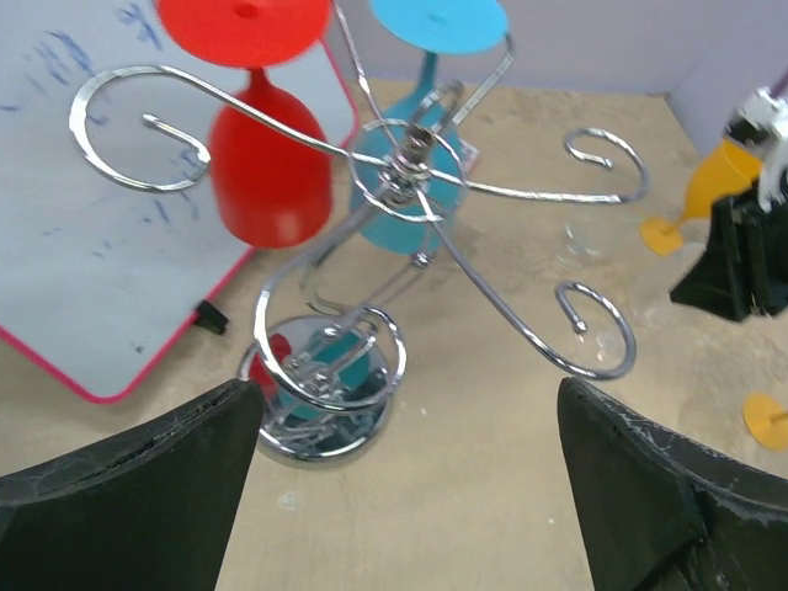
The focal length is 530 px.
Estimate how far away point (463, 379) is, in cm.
56.0
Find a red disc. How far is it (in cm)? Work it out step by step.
Position in the image: (240, 33)
Opposite edges: (169, 33), (323, 33)
Span in the image = 323 - 169 = 154 px
Real span ≈ 6.3 cm
Depth = focal length * real span / span in the image = 530 * 6.3 / 154 = 21.7 cm
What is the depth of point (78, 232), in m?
0.383
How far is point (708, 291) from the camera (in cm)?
43.7
